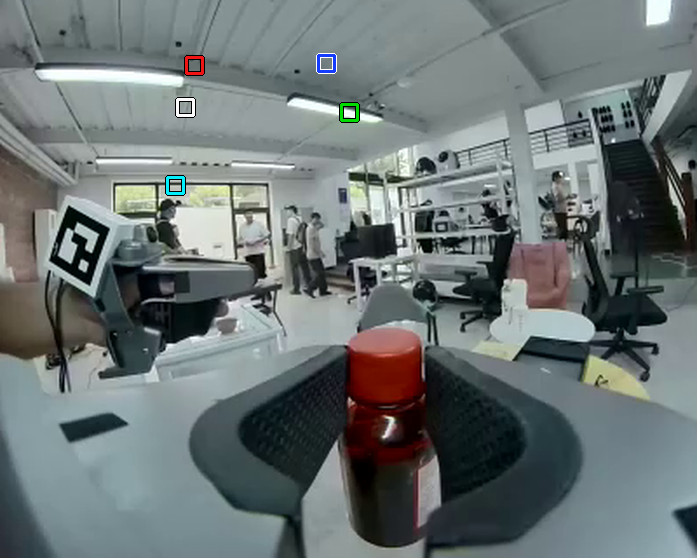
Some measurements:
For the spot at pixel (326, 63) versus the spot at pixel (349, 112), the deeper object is the spot at pixel (349, 112).
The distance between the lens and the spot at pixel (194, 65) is 5.9 feet.
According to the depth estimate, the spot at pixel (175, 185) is 15.6 feet from the camera.
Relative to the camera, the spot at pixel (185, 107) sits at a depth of 8.6 feet.
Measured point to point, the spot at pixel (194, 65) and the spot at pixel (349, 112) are 5.5 feet apart.
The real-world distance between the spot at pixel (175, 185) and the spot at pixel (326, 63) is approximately 14.1 feet.
